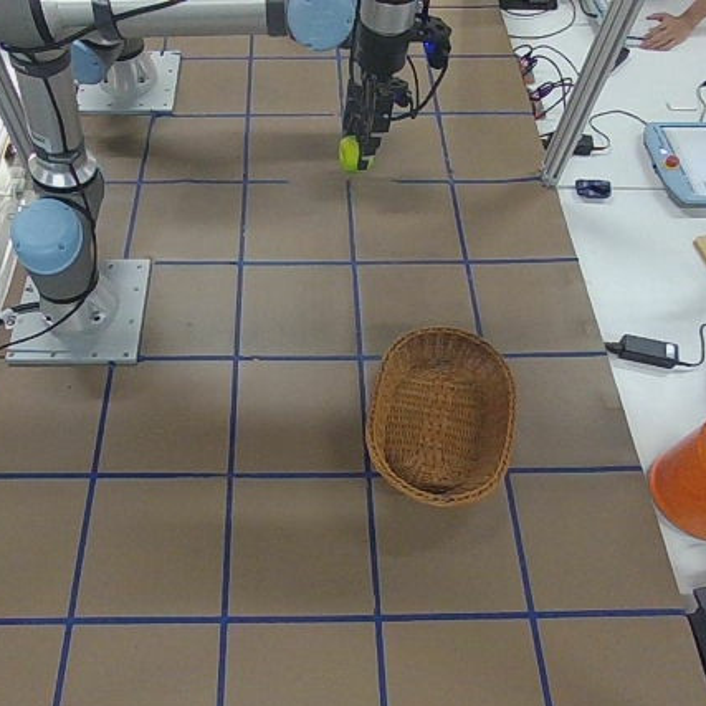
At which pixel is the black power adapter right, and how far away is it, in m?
(634, 348), 1.256 m
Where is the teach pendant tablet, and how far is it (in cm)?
(698, 164), 152.5 cm
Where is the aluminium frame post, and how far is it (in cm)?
(612, 42), 110.8 cm
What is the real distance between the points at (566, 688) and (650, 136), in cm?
137.5
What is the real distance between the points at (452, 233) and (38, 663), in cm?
113.2
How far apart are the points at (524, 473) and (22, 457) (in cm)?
88.4
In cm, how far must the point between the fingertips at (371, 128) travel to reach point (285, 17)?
33.8
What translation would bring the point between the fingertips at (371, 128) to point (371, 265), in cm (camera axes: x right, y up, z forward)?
3.7, -16.7, 29.3
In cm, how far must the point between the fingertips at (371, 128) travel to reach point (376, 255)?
34.2
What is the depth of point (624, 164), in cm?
155.8
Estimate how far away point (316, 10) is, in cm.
67.1
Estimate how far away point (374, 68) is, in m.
0.882
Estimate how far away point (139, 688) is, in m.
0.902
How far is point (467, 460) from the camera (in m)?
1.059
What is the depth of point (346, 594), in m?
0.963
